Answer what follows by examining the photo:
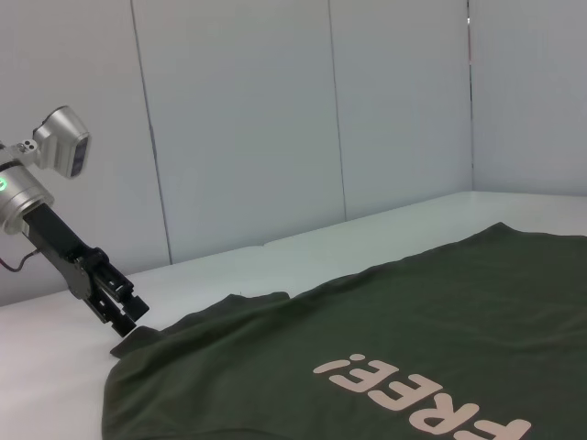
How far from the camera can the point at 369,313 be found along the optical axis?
0.585 meters

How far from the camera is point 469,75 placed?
127.4cm

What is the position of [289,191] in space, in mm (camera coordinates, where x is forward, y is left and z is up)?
(1038, 18, 58)

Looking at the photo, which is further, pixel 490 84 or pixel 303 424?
pixel 490 84

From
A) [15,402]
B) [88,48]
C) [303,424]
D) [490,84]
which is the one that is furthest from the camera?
[490,84]

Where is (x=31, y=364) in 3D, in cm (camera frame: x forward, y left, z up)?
(54.5, 26.0, -13.8)

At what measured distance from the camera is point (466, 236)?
34.65 inches

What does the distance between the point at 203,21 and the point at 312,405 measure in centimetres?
69.7

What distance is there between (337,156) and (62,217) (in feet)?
1.703

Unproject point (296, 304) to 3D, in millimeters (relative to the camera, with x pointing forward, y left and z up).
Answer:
(605, 2, -90)

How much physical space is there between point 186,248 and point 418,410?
61.3cm

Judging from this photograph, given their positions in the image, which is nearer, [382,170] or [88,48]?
[88,48]

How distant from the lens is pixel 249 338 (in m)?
0.532

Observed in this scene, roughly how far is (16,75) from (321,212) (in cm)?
56.6

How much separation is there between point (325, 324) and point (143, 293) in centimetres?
30.4

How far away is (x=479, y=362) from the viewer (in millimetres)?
451

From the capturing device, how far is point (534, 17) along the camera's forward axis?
3.681 ft

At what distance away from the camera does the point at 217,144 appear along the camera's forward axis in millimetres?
944

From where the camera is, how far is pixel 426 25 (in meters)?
1.185

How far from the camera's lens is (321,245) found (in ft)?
3.050

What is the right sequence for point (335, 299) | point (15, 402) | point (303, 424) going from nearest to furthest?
point (303, 424), point (15, 402), point (335, 299)

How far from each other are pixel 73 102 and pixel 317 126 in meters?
0.438

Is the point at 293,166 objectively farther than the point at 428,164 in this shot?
No
